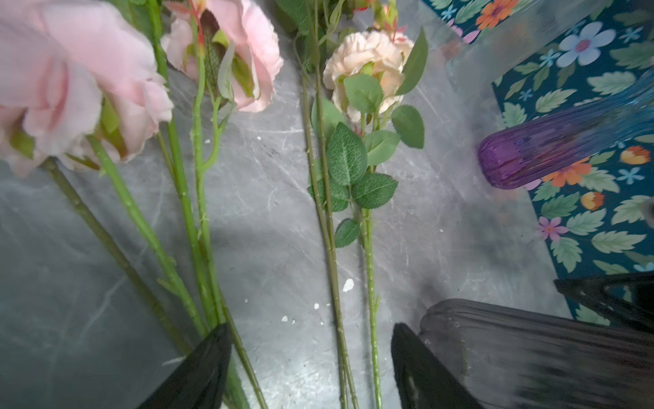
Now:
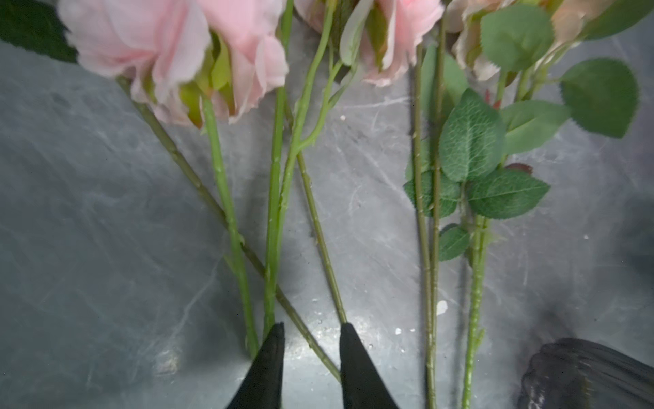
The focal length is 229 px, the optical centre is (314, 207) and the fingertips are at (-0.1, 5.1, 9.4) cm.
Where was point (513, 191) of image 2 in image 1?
[378, 187]
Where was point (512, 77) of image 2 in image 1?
[369, 118]
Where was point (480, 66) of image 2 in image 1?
[351, 112]
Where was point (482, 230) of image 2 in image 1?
[366, 219]
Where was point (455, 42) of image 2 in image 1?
[332, 95]
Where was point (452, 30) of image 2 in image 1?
[330, 87]
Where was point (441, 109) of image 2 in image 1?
[324, 134]
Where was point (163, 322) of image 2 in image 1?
[80, 309]
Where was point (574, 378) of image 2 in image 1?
[454, 326]
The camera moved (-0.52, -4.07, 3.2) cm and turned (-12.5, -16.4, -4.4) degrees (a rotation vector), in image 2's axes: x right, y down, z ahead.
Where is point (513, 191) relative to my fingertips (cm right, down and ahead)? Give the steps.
In image 1: (378, 187)
Lens distortion: small
With the camera's turn undone = (378, 187) rotated by (12.5, 16.4, 4.4) degrees = (466, 137)
Shift in y = 137 - 191 = -54 px
Pixels from centre = 137 - 207 = -70 px
Depth = (focal length · move down - pixels from centre · move ahead) / shift = (229 · (-4.07) - (-70) · 3.2) / (-54) = (-932.03 - (-224)) / (-54) = -708.03 / (-54) = 13.1 cm
Right of the camera = (x - centre x) · depth / focal length = (513 - 314) · 13.1 / 229 = 11.4 cm
Down from the camera = (y - centre y) · depth / focal length = (191 - 207) · 13.1 / 229 = -0.9 cm
Offset = (right, down, depth) - fingertips = (11.4, -0.9, 13.1) - (-0.1, 5.1, 9.4) = (11.5, -6.0, 3.7) cm
Is that point where the fingertips would close? no
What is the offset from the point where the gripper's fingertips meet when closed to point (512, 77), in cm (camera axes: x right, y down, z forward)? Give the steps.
In image 1: (369, 118)
Lens distortion: small
With the camera's turn undone = (369, 118) rotated by (12.5, 16.4, 4.4) degrees = (470, 45)
Shift in x = 470 - 512 = -42 px
Pixels from centre = 470 - 314 = 156 px
Depth = (focal length · move right - pixels from centre · move ahead) / shift = (229 · (-0.52) - 156 · 3.2) / (-42) = (-119.08 - 499.2) / (-42) = -618.28 / (-42) = 14.7 cm
Right of the camera ≈ 12.8 cm
Down from the camera ≈ -7.9 cm
Offset = (right, down, depth) - fingertips = (12.8, -7.9, 14.7) - (-0.1, 5.1, 9.4) = (12.9, -13.0, 5.3) cm
Is that point where the fingertips would close? no
